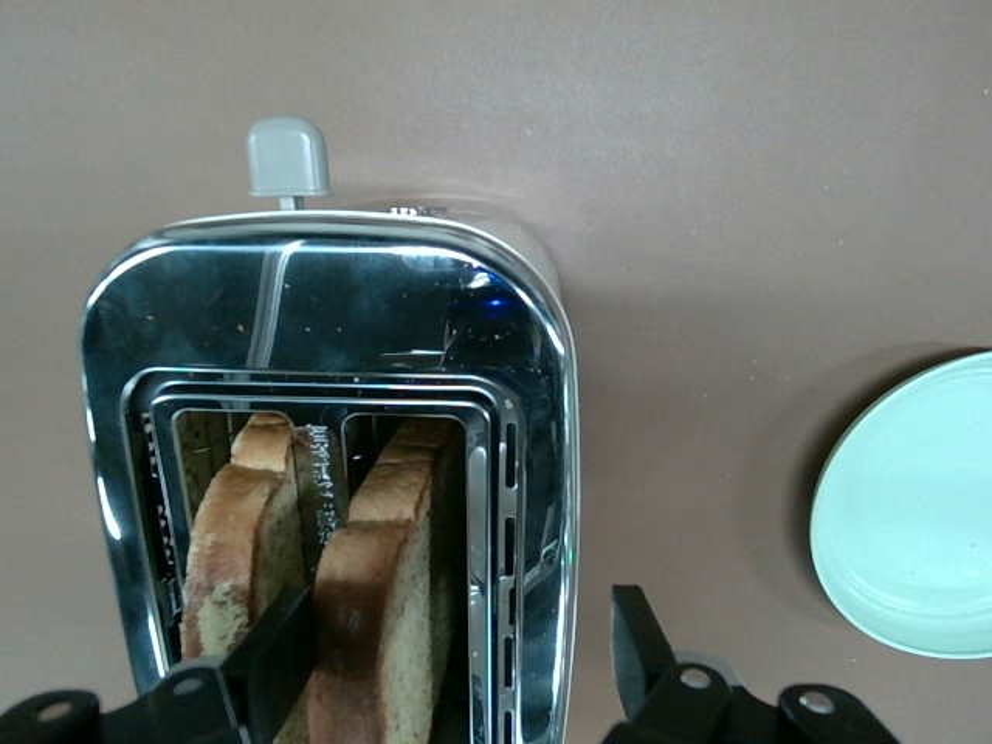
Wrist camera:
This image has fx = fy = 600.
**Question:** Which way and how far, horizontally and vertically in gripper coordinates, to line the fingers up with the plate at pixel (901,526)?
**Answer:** 25.6 cm to the right, 4.6 cm down

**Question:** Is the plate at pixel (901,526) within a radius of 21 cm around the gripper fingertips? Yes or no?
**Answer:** no

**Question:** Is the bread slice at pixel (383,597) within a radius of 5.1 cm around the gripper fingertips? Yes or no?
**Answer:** yes

